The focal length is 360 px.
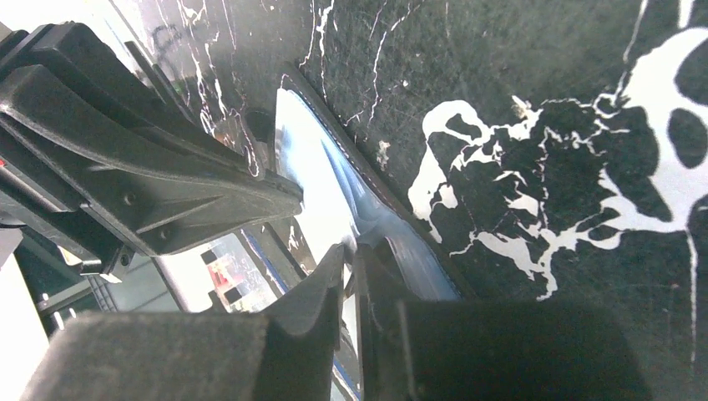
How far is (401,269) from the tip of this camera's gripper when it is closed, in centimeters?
2.8

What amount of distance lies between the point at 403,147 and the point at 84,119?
0.120m

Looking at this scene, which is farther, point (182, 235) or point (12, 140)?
point (182, 235)

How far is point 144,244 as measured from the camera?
0.582 ft

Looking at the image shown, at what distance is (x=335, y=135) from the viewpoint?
13.8 cm

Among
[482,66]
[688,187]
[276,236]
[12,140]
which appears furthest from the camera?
[276,236]

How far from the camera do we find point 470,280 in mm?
122

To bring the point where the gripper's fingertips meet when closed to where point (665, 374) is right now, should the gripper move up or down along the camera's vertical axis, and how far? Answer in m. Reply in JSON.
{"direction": "down", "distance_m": 0.020}

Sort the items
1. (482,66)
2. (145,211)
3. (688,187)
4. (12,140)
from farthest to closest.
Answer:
(145,211) → (12,140) → (482,66) → (688,187)

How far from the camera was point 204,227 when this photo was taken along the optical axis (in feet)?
0.633

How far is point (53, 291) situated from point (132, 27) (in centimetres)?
264.9

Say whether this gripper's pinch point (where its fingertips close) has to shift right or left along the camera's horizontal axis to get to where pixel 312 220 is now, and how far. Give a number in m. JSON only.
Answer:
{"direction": "left", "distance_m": 0.020}

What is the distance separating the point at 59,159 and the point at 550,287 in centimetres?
17.4

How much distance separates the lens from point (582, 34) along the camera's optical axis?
6.4 cm

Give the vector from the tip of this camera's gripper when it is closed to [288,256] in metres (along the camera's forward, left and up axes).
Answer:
(0.166, 0.056, -0.026)

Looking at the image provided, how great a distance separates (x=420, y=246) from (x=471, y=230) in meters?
0.022

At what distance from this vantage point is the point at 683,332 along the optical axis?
74mm

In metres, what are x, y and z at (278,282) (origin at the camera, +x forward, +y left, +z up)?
(0.376, 0.079, -0.082)

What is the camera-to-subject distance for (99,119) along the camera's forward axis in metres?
0.140

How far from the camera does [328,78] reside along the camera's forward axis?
0.133 meters

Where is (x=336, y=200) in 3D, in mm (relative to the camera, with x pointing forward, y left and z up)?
(153, 8, 2)

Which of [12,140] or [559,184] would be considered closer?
[559,184]

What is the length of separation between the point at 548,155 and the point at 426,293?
63 mm

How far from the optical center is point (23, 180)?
13.6 centimetres

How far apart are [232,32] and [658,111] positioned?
0.592ft

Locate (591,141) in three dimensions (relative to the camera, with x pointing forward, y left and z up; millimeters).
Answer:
(71, -47, 12)
